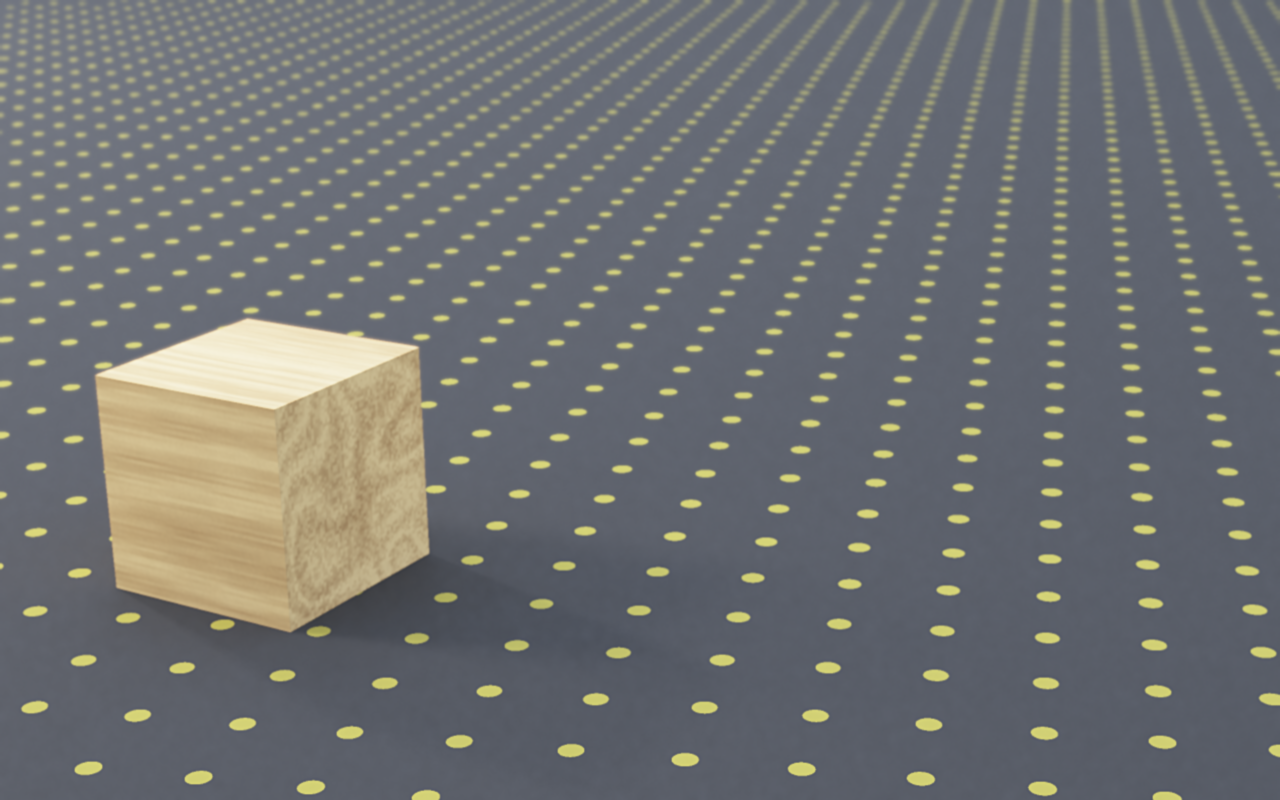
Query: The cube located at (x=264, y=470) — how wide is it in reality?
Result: 0.057 metres.
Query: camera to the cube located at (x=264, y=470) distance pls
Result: 0.355 metres.
